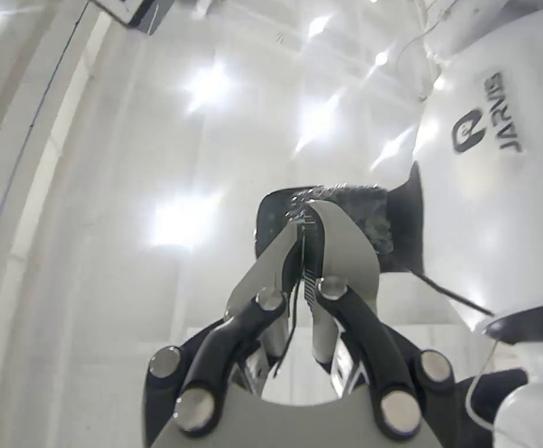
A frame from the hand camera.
Quick one: depth of the spot at (111,315) (feet)? Number only. -> 11.8
How far do you reckon the spot at (421,228) is from the spot at (111,315) (feet)? Number only. -> 13.4
What's the straight distance from the spot at (69,403) over to the spot at (413,63) (feet)? Number only. -> 22.7
the depth at the spot at (67,160) (feet)? Number only. -> 11.6
How far would I have to move to get from the spot at (176,176) to the spot at (46,426) in a straight line (feet)? Number only. -> 10.8
Could you estimate how far the spot at (46,426) is from the camera (feet)? Number only. -> 10.2
